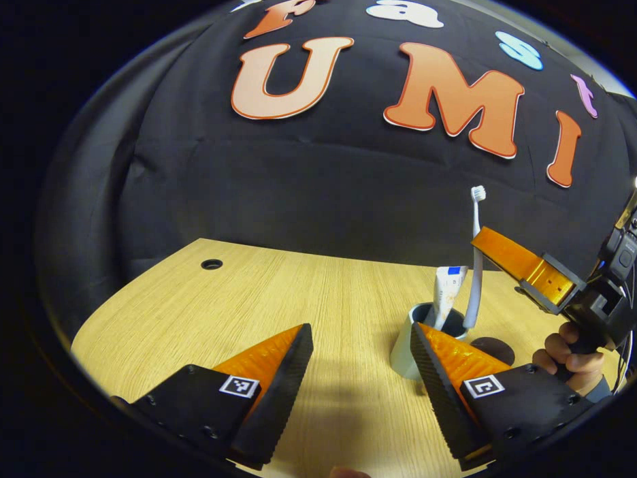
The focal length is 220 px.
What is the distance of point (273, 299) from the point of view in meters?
0.396

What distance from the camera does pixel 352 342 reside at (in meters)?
0.305

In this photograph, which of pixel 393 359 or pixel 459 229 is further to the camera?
pixel 459 229

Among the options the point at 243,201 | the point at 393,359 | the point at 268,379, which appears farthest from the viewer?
the point at 243,201

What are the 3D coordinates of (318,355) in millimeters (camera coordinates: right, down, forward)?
(-7, 190, 276)

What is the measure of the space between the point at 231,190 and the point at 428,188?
504 millimetres

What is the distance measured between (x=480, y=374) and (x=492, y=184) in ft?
1.874

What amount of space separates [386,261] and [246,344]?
0.431 metres

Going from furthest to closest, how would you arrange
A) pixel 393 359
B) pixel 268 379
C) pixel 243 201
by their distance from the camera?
pixel 243 201 → pixel 393 359 → pixel 268 379

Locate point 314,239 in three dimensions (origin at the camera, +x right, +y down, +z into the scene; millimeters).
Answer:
(-12, 1, 571)

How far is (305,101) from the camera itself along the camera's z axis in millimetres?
413

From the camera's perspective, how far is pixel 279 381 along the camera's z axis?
8.0cm

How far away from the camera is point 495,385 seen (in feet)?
0.145

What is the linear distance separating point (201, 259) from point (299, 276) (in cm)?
26.8

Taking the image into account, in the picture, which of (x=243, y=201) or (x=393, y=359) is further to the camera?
(x=243, y=201)

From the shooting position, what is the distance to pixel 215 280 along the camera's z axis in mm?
432

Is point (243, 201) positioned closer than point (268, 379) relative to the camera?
No

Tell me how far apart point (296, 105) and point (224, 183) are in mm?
287

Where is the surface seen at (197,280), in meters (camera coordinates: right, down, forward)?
(-0.271, 0.098, 0.421)

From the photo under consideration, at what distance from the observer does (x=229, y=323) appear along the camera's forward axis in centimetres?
31.8

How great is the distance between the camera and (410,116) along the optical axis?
39.1 centimetres

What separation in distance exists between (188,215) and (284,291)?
42.3 centimetres

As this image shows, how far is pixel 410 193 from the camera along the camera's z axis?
47.5 centimetres
